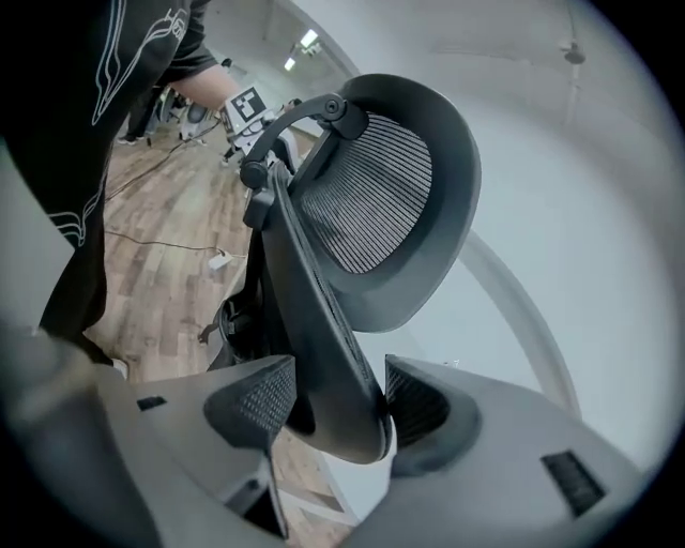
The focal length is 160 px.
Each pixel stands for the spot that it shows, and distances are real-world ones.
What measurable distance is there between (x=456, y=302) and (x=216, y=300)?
5.205 feet

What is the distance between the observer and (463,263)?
88.3 centimetres

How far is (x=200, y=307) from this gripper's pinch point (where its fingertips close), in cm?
116.9

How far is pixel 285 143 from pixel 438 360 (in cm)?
123.0

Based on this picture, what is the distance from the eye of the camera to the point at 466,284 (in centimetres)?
85.3

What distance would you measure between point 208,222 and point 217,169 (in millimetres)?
1480

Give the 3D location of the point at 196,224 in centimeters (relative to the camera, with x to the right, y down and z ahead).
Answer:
(-130.6, -44.5, 112.4)

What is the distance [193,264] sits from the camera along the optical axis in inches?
36.83

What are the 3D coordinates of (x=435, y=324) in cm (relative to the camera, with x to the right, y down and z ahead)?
(59.4, 32.7, 92.5)

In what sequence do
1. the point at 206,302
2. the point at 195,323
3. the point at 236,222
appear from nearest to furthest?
the point at 195,323 < the point at 206,302 < the point at 236,222

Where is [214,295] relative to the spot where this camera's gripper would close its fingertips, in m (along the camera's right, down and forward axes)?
(-0.889, 0.103, 0.852)

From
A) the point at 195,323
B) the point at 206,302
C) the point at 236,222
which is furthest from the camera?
the point at 236,222

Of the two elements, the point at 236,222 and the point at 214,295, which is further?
the point at 236,222

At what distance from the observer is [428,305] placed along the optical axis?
0.982 meters

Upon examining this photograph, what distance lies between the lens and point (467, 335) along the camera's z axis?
78.3cm

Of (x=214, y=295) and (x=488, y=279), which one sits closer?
(x=488, y=279)

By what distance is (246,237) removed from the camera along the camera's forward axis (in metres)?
1.585

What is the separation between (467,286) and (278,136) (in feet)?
3.706

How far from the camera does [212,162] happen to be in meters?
1.910

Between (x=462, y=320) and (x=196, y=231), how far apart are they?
2097 millimetres

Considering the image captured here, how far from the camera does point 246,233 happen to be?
1.615 meters

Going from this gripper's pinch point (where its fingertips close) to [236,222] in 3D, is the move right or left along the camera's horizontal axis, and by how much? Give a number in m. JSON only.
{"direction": "left", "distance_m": 1.182}

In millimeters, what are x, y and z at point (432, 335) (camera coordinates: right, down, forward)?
(580, 395, 916)

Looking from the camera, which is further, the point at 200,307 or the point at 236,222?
the point at 236,222

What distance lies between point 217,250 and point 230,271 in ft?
0.735

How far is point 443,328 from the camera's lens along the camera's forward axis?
885 mm
